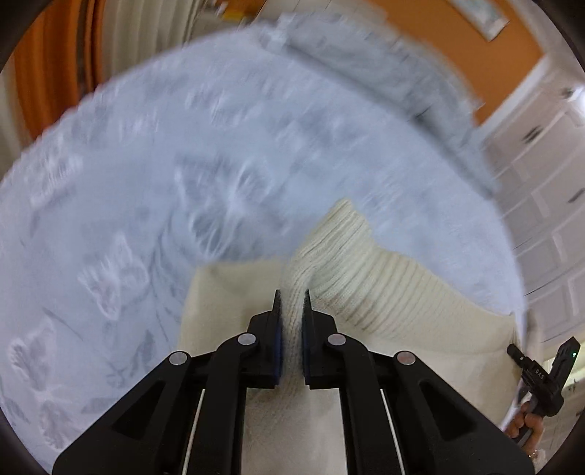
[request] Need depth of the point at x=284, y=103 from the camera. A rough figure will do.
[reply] The point at x=284, y=103 sits about 40 centimetres away.
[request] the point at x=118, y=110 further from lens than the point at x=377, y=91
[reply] No
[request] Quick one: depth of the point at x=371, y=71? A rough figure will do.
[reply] Approximately 71 centimetres.
